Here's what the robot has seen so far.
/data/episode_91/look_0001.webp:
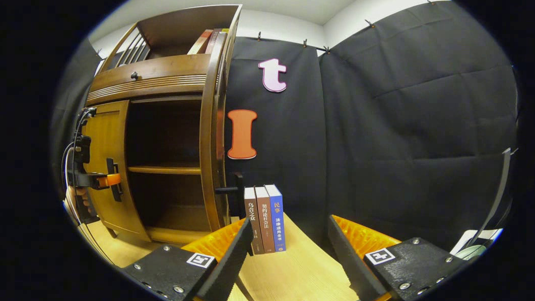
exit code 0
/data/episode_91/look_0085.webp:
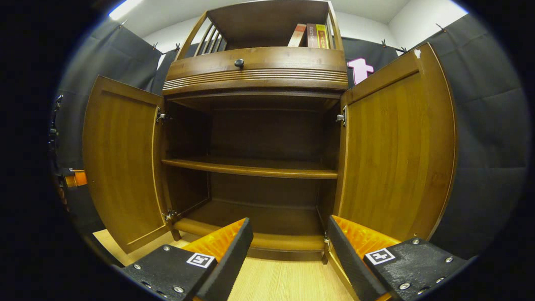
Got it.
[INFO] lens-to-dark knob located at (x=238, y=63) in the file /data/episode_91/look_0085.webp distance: 0.393 m
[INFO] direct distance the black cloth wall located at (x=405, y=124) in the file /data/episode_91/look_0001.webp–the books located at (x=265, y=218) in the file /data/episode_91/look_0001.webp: 0.769 m
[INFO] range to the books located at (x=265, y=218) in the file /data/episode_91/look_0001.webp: 0.544 m
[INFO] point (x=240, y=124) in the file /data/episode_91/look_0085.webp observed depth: 0.826 m
